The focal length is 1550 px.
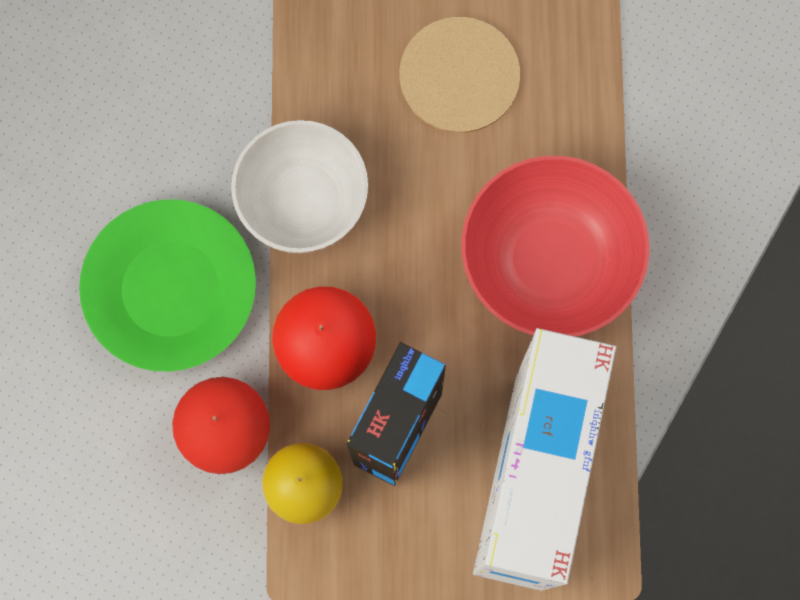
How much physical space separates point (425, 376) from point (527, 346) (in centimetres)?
18.1

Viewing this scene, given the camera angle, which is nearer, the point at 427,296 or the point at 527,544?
the point at 527,544

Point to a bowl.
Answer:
[299, 186]

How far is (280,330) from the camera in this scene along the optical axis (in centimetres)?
120.8

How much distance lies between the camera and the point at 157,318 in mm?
1272

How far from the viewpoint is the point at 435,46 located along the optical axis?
1316 millimetres

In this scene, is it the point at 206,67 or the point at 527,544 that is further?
the point at 206,67

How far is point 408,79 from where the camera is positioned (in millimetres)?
1310

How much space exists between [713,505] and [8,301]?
1173mm

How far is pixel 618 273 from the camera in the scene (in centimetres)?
126.0

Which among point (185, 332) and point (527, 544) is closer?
point (527, 544)

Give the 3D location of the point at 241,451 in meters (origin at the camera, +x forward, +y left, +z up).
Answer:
(1.195, 0.122, -0.117)

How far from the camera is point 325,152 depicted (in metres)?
1.28

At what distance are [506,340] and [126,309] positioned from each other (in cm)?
31.2

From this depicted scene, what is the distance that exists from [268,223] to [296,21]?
0.18 meters

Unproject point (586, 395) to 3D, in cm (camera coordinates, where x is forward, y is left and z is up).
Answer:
(104.3, -12.5, -6.4)

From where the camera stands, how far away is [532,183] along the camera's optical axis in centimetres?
127.1

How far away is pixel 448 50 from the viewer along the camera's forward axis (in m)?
1.31
